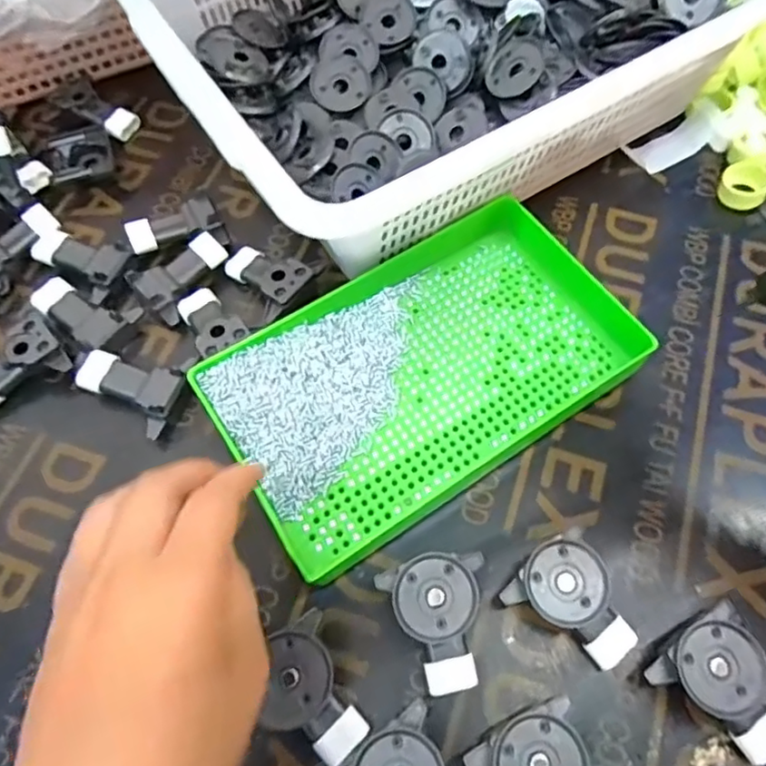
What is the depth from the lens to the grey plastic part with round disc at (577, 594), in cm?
31.6
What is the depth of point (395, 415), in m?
0.36
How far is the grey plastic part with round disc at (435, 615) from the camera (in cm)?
31.5
